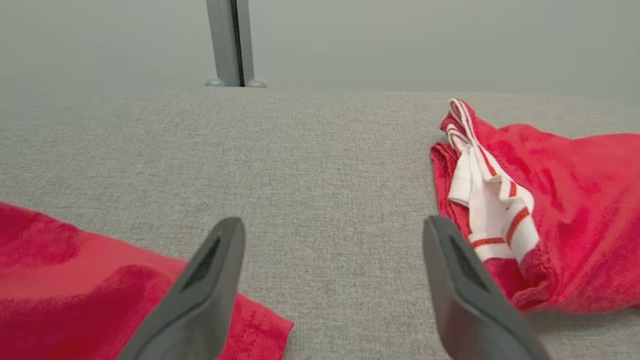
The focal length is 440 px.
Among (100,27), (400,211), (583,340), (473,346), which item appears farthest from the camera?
(100,27)

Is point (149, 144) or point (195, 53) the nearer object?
point (149, 144)

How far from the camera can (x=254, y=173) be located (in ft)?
0.949

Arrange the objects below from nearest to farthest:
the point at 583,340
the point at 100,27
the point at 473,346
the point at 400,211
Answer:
the point at 473,346
the point at 583,340
the point at 400,211
the point at 100,27

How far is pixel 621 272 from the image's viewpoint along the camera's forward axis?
186 mm

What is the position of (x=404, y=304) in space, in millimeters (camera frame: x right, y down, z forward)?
(39, 57, 201)

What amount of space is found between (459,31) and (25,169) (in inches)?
25.56

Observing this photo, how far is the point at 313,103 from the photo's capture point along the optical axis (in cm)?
40.5

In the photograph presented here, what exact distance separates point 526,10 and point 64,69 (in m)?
0.788

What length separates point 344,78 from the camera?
773 mm

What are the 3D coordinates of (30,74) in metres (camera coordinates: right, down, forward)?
(-0.512, -0.187, 0.786)

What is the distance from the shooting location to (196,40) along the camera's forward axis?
29.45 inches

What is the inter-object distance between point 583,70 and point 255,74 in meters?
0.568

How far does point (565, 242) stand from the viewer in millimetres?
196

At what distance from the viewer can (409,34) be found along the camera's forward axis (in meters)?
0.730

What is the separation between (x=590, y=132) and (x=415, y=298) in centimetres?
25.9

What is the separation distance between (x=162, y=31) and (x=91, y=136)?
1.541 feet

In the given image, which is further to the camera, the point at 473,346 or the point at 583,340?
the point at 583,340

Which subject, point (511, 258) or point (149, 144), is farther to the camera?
point (149, 144)

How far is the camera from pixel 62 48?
0.760 m

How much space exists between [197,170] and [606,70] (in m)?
0.758

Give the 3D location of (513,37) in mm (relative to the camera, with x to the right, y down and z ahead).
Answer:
(321, -236, 726)

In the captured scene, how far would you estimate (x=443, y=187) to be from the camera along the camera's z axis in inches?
10.82
